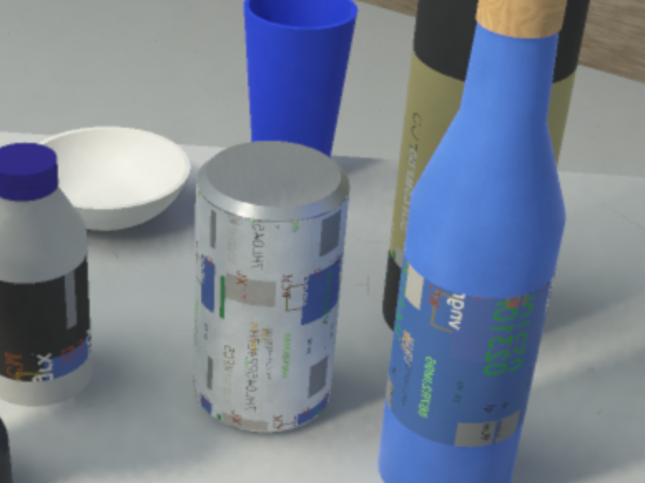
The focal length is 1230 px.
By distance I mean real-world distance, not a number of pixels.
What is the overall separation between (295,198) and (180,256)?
0.635 ft

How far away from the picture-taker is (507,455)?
0.526 metres

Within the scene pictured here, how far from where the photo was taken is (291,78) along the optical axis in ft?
2.329

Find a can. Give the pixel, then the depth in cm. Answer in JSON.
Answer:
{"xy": [268, 282], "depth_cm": 51.9}

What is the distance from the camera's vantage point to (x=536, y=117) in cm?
45.0

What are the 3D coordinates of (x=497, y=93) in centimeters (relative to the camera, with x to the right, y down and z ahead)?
(6.2, -5.2, 44.3)

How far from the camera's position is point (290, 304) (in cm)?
52.7

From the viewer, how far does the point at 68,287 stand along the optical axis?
548 mm

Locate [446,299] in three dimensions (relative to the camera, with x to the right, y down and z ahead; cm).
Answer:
(4.7, 2.2, 47.6)

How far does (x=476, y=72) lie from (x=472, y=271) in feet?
0.244

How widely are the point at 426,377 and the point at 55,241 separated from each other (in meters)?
0.171

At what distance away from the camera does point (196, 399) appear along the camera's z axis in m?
0.579

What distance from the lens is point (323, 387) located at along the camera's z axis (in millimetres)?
570

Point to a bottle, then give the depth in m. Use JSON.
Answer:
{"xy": [30, 281], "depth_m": 0.535}

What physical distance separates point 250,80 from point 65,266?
0.752 ft

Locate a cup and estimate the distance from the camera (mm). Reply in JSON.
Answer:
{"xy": [296, 63], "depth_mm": 704}

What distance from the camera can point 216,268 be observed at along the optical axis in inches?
20.65
